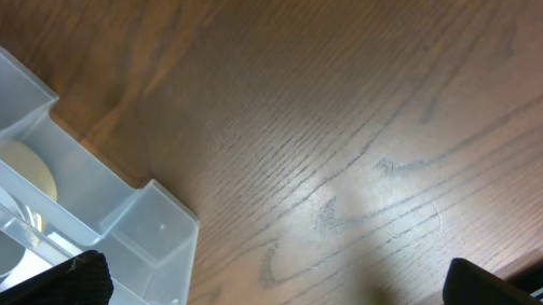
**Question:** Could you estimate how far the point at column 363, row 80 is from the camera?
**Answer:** 27.6 cm.

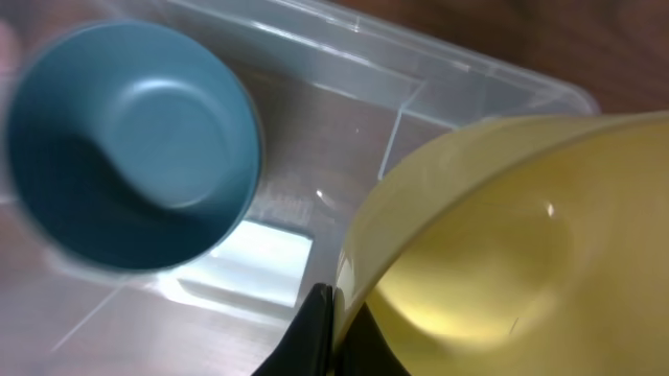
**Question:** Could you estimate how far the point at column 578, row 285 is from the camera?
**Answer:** 13.7 cm.

